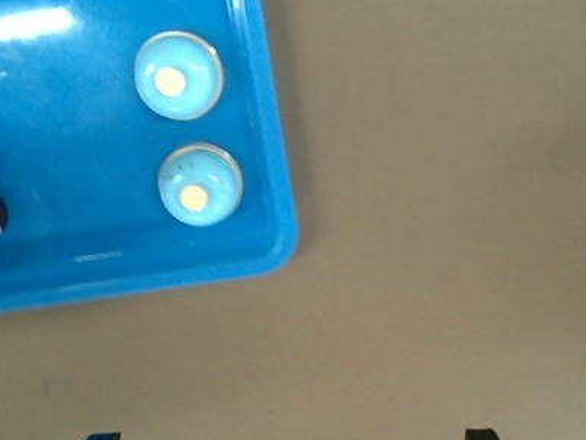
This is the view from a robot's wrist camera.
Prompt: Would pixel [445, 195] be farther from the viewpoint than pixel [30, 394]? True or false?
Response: False.

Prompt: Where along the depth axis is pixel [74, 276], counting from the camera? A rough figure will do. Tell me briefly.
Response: I'd say 498 mm.

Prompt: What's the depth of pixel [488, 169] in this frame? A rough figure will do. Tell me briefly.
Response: It's 471 mm away.

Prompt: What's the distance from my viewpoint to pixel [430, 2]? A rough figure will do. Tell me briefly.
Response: Close to 429 mm.

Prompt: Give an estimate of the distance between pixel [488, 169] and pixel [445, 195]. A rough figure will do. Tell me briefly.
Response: I get 41 mm.

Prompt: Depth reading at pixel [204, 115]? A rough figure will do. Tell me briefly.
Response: It's about 461 mm away.

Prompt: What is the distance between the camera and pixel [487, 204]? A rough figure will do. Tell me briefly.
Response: Pixel [487, 204] sits about 481 mm away.

